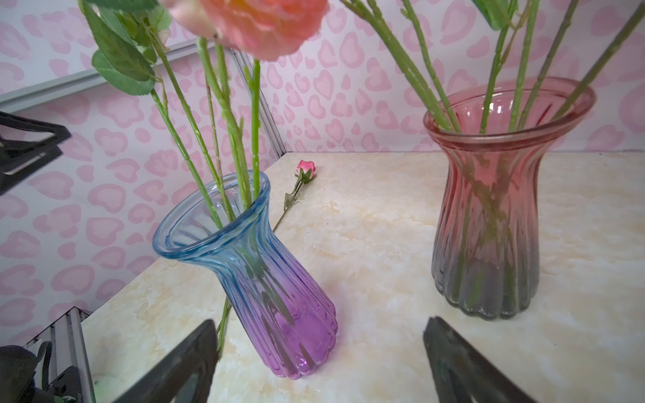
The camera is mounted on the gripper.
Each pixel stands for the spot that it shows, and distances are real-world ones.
- Next, the distance between the spot at pixel (143,256) and the spot at pixel (469,192). Roughly is fine. Spell it out.
- seventy-nine centimetres
- Next, the distance between the spot at pixel (220,257) and the spot at pixel (374,134). Roughly is fine. Spell it out.
- fifty-eight centimetres
- Next, the distance between the spot at pixel (127,364) and the spot at pixel (574,335). Roughly is fine. Spell it out.
- sixty centimetres
- please estimate depth for the spot at pixel (469,192)
Roughly is fine. Spell it out.
- twenty centimetres
- how far away is the spot at pixel (220,257) from the camera in this shot
Roughly is fine. Spell it out.
- seventeen centimetres
- Camera-to-spot at pixel (143,256) range? Roughly is fine. Spell it out.
- sixty-four centimetres
- From the camera's viewpoint, is the spot at pixel (374,134) closer in than the spot at pixel (216,206)?
- no
- please estimate depth for the spot at pixel (574,335)
Roughly is fine. Spell it out.
- twenty-two centimetres
